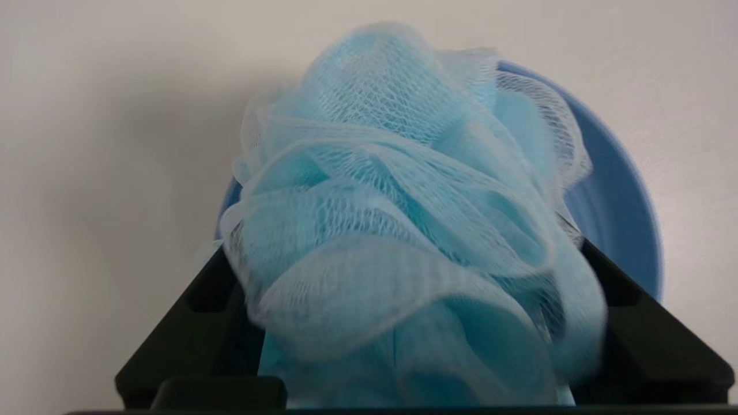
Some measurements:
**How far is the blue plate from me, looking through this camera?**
0.173 m

